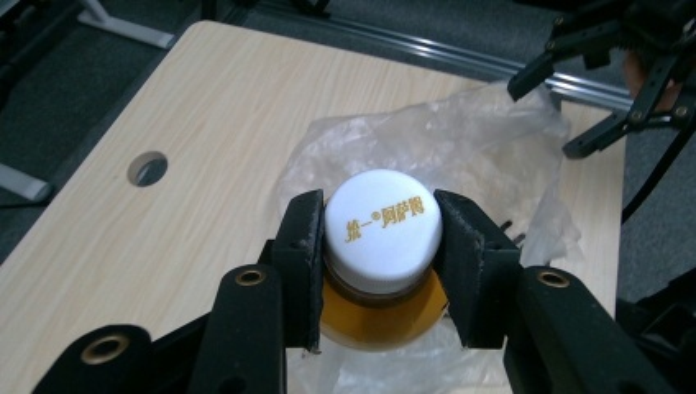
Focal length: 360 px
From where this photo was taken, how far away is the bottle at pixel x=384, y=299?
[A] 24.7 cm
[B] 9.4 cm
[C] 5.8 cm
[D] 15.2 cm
[B]
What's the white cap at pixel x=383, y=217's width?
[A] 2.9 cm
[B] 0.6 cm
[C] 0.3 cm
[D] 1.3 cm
[A]
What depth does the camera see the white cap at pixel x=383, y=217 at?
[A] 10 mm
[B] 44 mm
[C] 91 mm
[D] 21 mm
[C]
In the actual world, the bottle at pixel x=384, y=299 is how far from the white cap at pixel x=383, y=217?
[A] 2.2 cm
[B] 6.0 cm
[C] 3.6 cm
[A]
